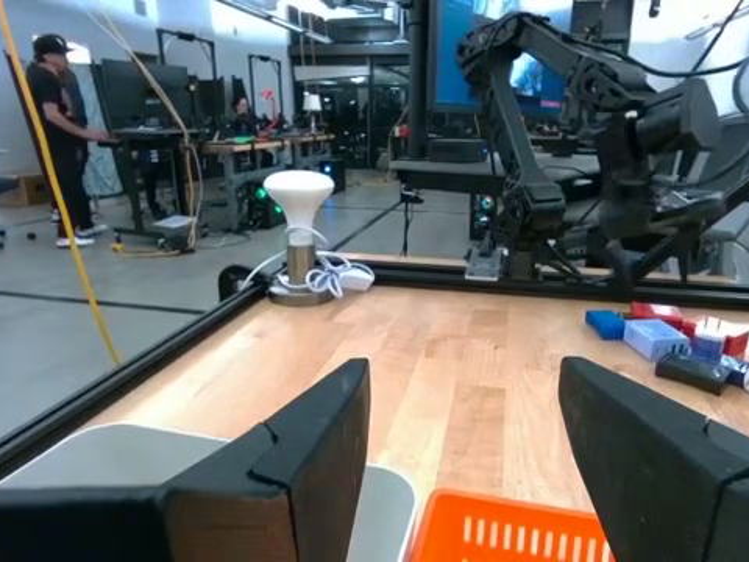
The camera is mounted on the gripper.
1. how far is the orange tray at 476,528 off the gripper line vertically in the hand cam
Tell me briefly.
0.148 m down in the tool frame.
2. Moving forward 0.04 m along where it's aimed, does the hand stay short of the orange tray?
Yes.
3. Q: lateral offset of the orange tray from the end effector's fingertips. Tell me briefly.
Should be 0.020 m to the right.
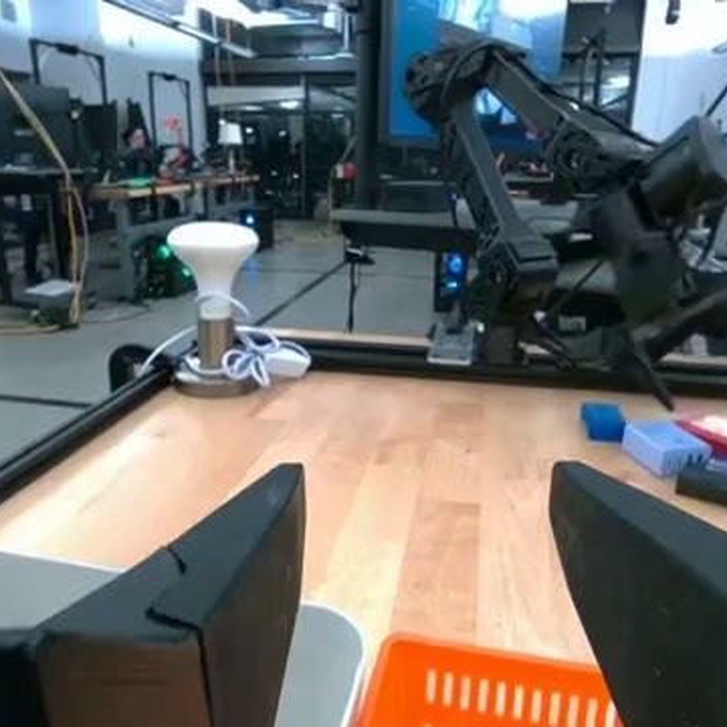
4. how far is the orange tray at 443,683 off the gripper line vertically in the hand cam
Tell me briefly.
0.148 m down in the tool frame.
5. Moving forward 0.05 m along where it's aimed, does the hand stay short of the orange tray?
Yes.
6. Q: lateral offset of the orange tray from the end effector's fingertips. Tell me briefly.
Should be 0.020 m to the right.
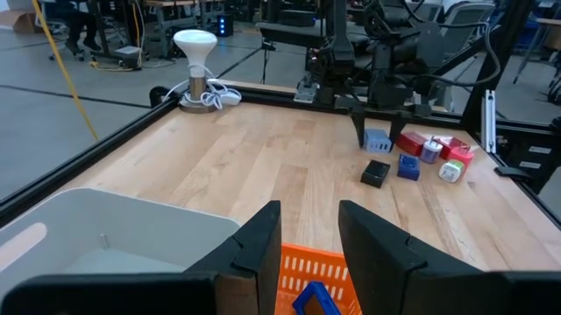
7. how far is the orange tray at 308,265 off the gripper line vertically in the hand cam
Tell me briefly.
0.133 m down in the tool frame.
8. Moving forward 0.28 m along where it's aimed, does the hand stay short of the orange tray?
No.
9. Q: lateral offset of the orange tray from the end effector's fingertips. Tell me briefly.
Should be 0.015 m to the right.
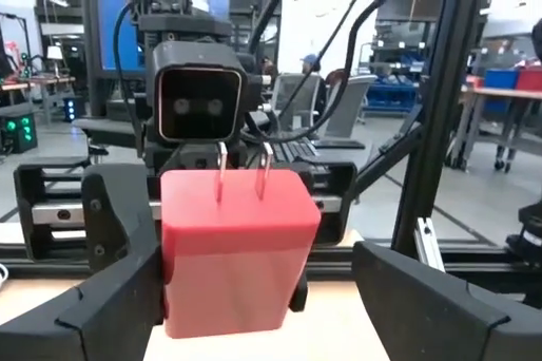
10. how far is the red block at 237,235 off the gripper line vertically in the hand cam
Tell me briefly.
0.011 m up in the tool frame.
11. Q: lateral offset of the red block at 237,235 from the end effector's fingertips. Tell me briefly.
Should be 0.007 m to the left.
